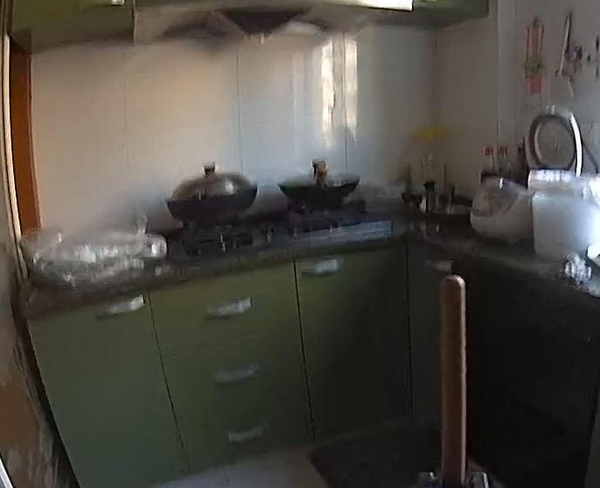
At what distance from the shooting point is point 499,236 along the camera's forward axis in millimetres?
1507

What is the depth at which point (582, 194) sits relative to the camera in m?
1.22

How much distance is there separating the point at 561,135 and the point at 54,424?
190.5 centimetres

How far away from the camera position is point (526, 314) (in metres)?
1.25

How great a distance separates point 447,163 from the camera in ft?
7.56

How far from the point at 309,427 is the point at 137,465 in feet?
2.09

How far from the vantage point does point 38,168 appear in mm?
1920

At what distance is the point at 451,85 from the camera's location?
225.6cm

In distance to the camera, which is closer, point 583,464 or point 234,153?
point 583,464

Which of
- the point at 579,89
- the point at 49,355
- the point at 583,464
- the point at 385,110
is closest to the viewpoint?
the point at 583,464

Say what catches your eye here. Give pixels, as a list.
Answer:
- upright wooden chopstick (451,381)

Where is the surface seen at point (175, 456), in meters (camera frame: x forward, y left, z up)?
(1.714, 0.456, -0.688)

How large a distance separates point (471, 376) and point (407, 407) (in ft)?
1.67

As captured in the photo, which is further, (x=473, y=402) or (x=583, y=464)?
(x=473, y=402)

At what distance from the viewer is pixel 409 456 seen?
5.852 feet

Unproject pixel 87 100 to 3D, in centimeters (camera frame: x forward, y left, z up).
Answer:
(194.7, 84.7, 58.2)

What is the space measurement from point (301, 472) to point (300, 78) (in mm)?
1551

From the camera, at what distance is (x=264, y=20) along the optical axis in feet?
6.08
